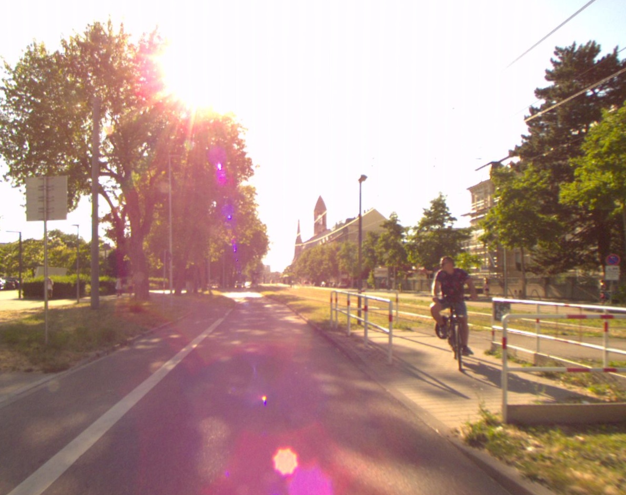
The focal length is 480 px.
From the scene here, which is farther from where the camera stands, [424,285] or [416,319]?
[424,285]

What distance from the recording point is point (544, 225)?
3920cm

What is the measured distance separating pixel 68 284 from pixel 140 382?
28498 mm

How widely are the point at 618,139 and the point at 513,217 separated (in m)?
10.2

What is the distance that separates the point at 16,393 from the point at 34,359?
1.82m

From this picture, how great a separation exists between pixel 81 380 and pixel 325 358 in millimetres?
4857

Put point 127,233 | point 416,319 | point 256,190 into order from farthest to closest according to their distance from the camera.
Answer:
point 256,190 → point 127,233 → point 416,319

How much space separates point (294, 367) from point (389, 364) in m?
1.73

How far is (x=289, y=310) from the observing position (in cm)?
2643

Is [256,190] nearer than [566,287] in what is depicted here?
No

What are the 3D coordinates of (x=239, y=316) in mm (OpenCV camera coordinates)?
(-3687, 3330, 22353)

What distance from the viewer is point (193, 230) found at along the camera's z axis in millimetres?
39964

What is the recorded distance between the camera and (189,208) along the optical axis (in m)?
34.0

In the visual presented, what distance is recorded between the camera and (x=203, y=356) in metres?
10.5

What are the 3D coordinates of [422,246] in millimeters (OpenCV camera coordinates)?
(10962, 35, 53405)

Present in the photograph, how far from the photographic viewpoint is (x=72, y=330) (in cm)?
1402

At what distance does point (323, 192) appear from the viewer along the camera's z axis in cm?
2369

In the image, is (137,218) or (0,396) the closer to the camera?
(0,396)

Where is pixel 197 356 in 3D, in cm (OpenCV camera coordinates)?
(-268, 247, 1036)

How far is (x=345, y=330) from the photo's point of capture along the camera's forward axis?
1406 cm

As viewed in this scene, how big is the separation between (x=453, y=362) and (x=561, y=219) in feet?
123

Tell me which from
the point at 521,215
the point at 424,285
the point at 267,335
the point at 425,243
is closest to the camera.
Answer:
the point at 267,335

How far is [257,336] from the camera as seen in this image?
1427 cm
